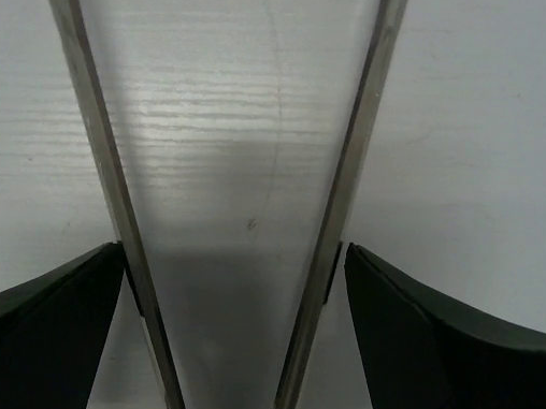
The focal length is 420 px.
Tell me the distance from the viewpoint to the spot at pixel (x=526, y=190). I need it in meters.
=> 0.168 m
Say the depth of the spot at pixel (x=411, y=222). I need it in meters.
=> 0.164 m
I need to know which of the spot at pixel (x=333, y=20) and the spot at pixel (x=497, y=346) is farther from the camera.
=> the spot at pixel (x=333, y=20)
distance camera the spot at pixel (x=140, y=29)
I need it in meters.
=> 0.146 m
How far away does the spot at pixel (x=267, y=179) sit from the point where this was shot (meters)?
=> 0.156 m
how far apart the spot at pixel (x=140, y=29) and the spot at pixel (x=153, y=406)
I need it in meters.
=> 0.141 m
